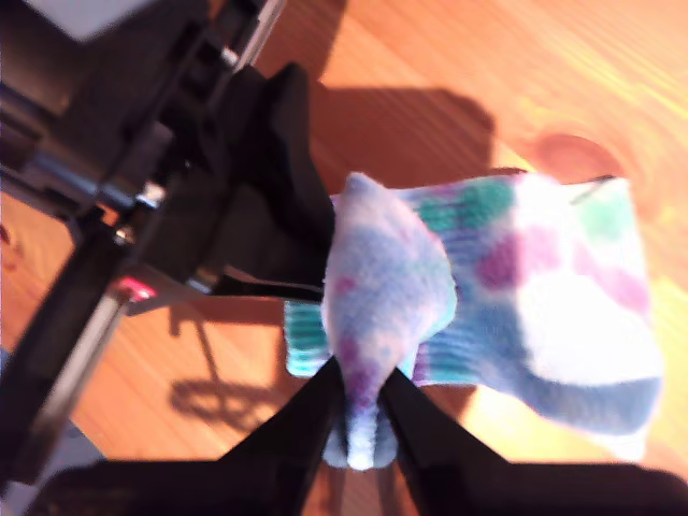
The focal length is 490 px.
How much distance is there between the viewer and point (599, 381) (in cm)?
13.8

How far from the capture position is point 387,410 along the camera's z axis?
0.317 ft

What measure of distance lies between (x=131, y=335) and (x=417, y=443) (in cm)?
19.0

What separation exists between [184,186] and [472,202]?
0.294 ft

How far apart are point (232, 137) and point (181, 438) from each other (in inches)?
6.25

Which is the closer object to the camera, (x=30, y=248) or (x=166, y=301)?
(x=166, y=301)

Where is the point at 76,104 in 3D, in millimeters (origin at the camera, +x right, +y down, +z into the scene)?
(-57, -32, 102)

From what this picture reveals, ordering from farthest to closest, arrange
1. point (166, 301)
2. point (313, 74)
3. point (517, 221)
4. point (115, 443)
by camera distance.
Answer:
1. point (115, 443)
2. point (313, 74)
3. point (517, 221)
4. point (166, 301)

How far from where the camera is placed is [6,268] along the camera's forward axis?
0.805 ft

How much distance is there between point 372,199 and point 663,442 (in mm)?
153

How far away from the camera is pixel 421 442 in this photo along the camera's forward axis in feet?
0.273

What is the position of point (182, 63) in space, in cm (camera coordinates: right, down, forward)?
(-4.1, -4.8, 12.1)

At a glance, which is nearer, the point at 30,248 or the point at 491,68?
the point at 491,68

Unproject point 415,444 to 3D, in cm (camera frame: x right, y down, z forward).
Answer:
(1.1, 3.2, 8.3)

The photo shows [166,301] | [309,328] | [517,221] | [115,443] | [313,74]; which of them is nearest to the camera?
[166,301]

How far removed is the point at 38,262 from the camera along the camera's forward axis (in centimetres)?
24.1

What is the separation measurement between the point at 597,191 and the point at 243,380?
165 millimetres

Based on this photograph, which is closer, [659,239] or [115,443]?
[659,239]

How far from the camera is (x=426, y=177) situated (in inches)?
7.89

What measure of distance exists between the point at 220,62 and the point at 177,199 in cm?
4.3

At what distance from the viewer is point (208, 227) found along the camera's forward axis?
119mm

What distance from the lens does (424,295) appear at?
0.117 metres

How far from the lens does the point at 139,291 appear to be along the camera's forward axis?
12.6 centimetres
